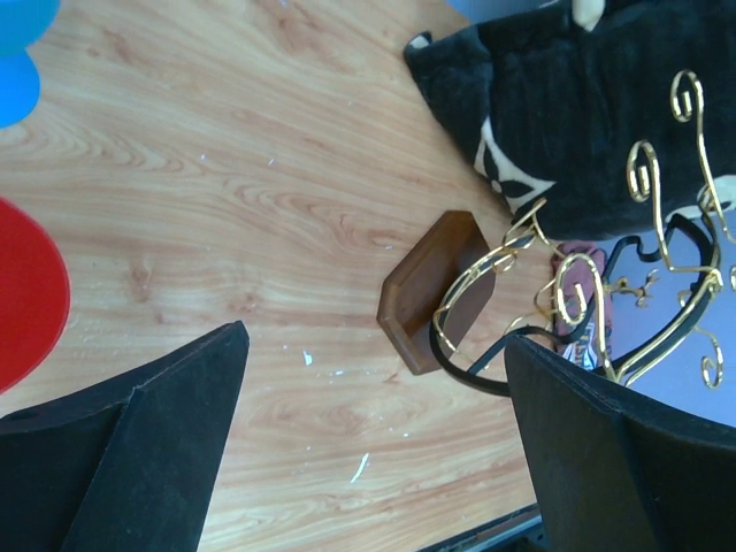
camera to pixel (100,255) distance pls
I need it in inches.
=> 12.9 in
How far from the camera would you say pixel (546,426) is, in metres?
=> 0.110 m
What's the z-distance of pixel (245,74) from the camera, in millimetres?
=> 409 mm
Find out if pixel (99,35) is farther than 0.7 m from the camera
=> no
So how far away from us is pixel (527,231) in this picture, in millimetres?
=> 556 mm
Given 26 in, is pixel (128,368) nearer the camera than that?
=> yes
